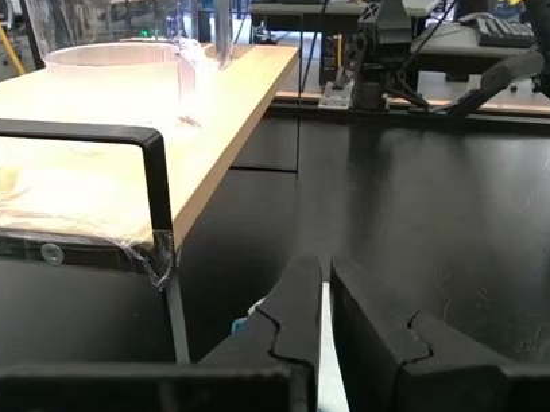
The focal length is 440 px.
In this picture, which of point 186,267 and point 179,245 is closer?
point 179,245

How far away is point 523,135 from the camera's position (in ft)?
2.14

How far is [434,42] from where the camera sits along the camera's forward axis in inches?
42.17

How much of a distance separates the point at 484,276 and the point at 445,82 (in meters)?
0.81

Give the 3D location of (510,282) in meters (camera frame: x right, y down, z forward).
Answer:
(0.189, 0.061, 0.345)

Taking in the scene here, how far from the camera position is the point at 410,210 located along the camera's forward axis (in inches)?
17.58

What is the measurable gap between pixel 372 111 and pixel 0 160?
2.038ft

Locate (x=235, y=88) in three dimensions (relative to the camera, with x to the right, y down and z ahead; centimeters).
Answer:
(-2.8, -8.5, 31.4)

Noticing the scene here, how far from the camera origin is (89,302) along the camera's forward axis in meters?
0.33

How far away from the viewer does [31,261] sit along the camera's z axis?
14.3cm

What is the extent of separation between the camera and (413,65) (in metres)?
1.06

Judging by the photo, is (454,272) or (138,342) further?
(454,272)

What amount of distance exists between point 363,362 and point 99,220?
0.10 metres

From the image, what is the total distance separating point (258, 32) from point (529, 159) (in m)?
0.90

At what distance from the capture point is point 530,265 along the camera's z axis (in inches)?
14.28

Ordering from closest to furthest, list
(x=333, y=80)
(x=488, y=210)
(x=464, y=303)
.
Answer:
(x=464, y=303) → (x=488, y=210) → (x=333, y=80)

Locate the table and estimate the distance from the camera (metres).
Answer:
(457, 251), 0.384 metres

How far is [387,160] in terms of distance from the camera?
1.842 ft
